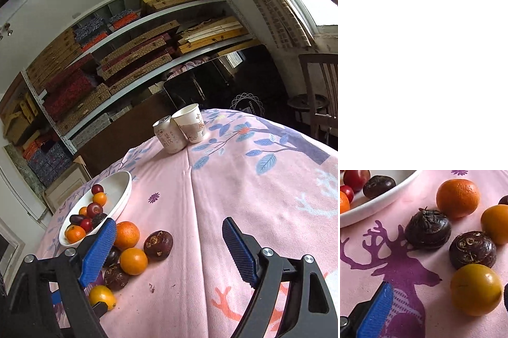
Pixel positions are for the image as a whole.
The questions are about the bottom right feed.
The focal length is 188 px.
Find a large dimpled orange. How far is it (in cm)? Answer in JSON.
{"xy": [457, 198], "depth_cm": 17.9}
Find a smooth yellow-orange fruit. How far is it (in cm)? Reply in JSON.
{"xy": [501, 224], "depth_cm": 15.9}
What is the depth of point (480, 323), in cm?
12.6
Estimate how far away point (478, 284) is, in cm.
11.4
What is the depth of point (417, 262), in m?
0.167
